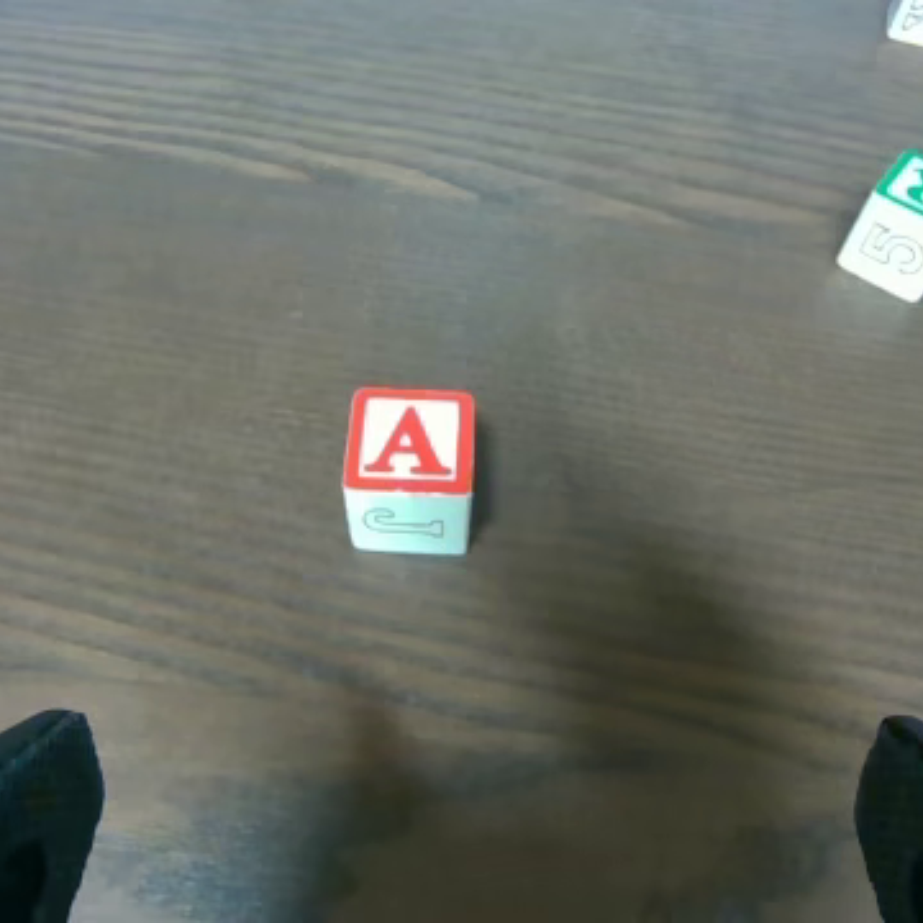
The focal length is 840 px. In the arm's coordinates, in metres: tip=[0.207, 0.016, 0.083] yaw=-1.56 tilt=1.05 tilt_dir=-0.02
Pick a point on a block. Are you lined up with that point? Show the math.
Block: at (406, 473)
Going straight down, the gripper lands at: (445, 880)
Offset right in the image ≈ -0.012 m
Offset up in the image ≈ 0.080 m
Image right, in the arm's axes = (cos(yaw), sin(yaw)) = (cos(-1.56), sin(-1.56)) = (0.011, -1.000)
Image up, in the arm's axes = (-sin(yaw), cos(yaw)) = (1.000, 0.011)
Move = offset right · image right + offset up · image up = -0.012 · (0.011, -1.000) + 0.080 · (1.000, 0.011) = (0.080, 0.013) m
New position = tip + move = (0.207, 0.016) + (0.080, 0.013) = (0.287, 0.029) m
Distance to move = √(0.080² + 0.013²) = 0.081 m
Lined up (within 0.02 m)? 0.081 ≥ 0.02, so no
